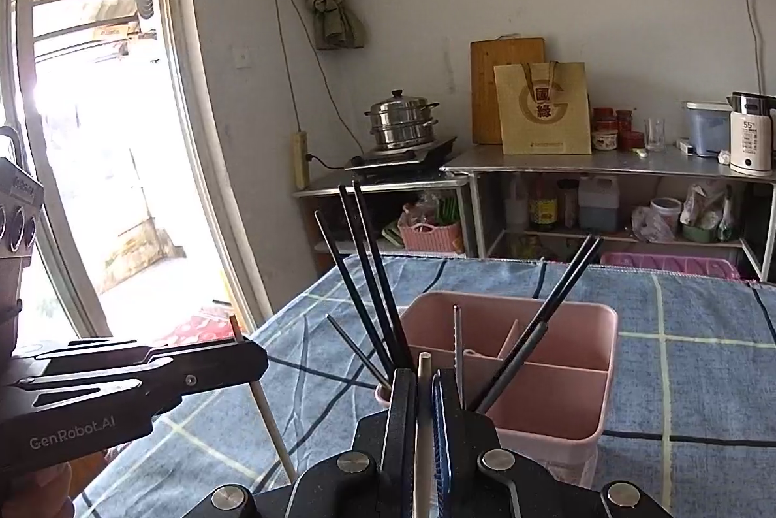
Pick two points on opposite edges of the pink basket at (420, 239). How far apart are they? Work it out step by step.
True size: about 22.0 cm
Edges: (402, 239), (462, 237)
Size in pixels = sqrt((462 - 402)^2 + (239 - 237)^2) = 60 px
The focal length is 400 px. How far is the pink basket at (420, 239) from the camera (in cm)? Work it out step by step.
Distance = focal length * true size / size in pixels = 400 * 22.0 / 60 = 146.7 cm
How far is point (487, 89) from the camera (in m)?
1.452
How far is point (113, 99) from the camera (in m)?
2.295
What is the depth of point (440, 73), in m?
1.540
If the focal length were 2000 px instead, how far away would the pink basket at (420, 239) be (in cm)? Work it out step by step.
Distance = focal length * true size / size in pixels = 2000 * 22.0 / 60 = 733.3 cm
